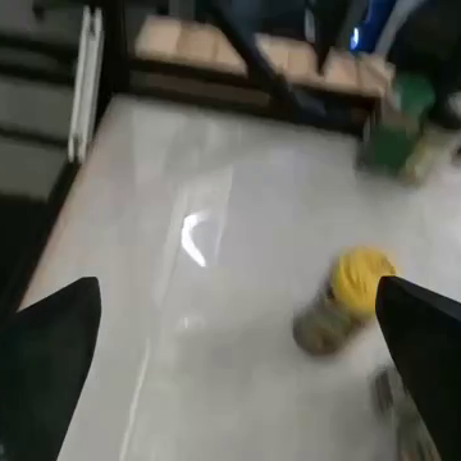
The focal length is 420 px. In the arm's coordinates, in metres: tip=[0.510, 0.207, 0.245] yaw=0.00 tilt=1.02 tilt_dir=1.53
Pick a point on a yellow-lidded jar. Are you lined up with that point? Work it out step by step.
Yellow-lidded jar: at (352, 301)
Spot straight below the gripper: below the picture
Error right in the picture ~ 0.092 m
Error up in the picture ~ 0.078 m
Picture right, in the arm's axes = (cos(yaw), sin(yaw)) = (cos(0.00), sin(0.00)) = (1.000, 0.000)
Picture up, in the arm's axes = (-sin(yaw), cos(yaw)) = (0.000, 1.000)
Move = error right * picture right + error up * picture up = 0.092 * (1.000, 0.000) + 0.078 * (0.000, 1.000) = (0.092, 0.078) m
Target = tip + move = (0.510, 0.207) + (0.092, 0.078) = (0.602, 0.285) m
Distance to move = sqrt(0.092**2 + 0.078**2) = 0.121 m
Lined up (within 0.02 m)? 0.121 >= 0.02, so no
